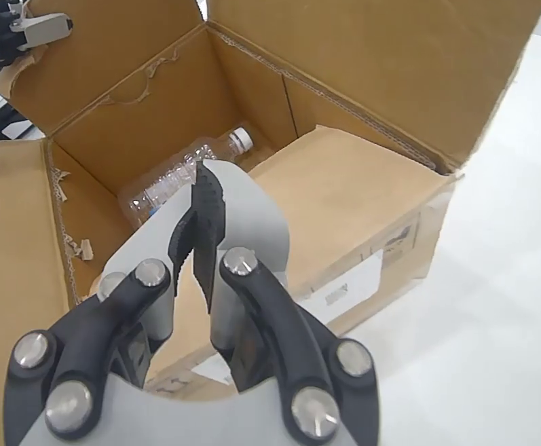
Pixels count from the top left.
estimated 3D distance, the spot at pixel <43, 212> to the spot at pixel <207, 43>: 25.5 centimetres.
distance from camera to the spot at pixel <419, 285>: 31.8 centimetres.
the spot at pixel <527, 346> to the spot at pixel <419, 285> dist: 8.3 centimetres.
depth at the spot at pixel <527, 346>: 28.0 centimetres.
